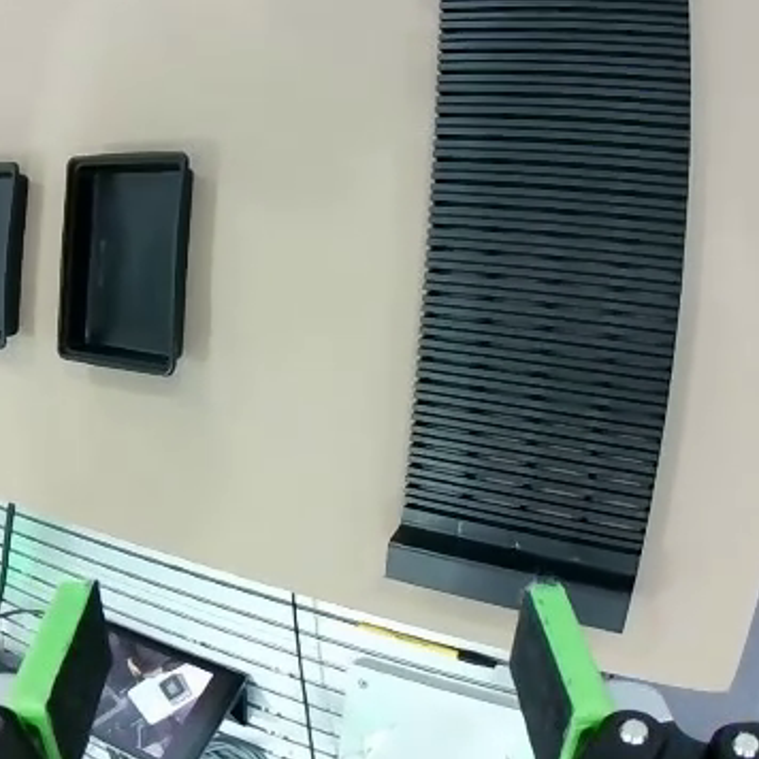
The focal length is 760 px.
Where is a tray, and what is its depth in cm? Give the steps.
Pixel: (124, 231)
Edge pixels: (118, 367), (130, 154)
Apparent size = sqrt((130 - 118)**2 + (367 - 154)**2) = 213 px
True size ~ 18.9 cm
Depth = focal length * true size / apparent size = 760 * 18.9 / 213 = 67.4 cm
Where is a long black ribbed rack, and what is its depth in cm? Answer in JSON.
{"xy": [557, 233], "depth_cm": 48.3}
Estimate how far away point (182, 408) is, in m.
0.677
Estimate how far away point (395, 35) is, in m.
0.535
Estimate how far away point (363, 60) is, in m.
0.551
